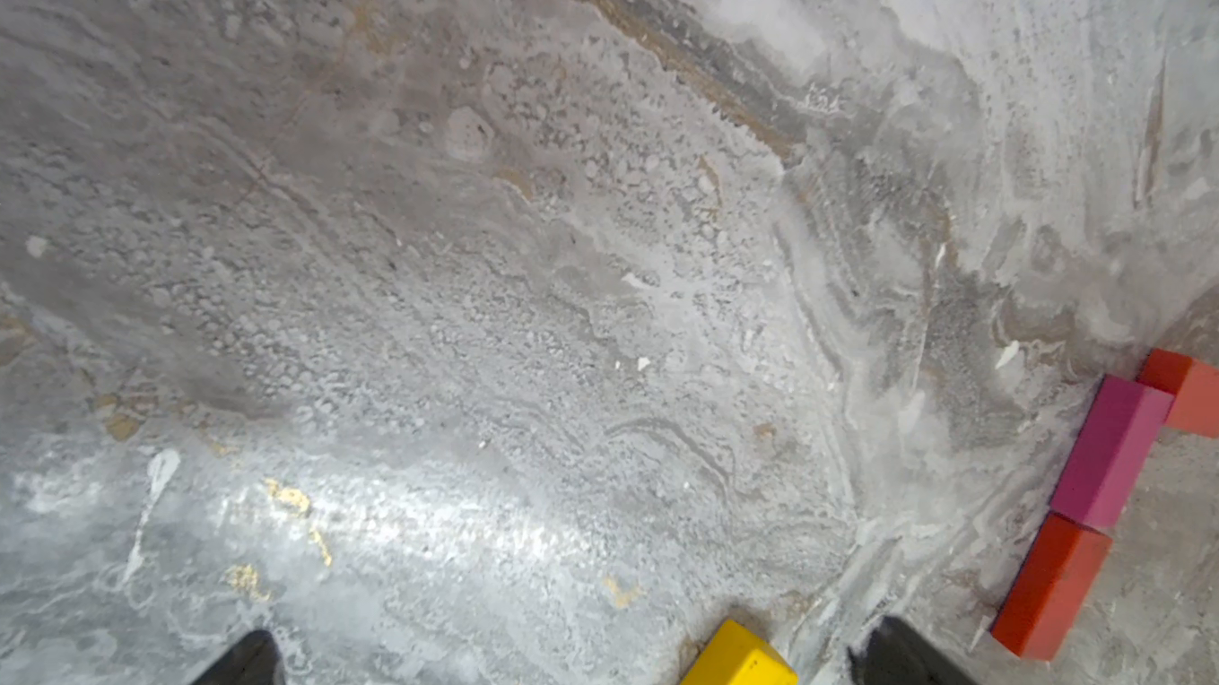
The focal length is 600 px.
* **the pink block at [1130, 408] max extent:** 2.3 inches
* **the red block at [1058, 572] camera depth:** 10.3 inches
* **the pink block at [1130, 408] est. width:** 1.1 inches
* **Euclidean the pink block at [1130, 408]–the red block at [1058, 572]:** 2.8 inches
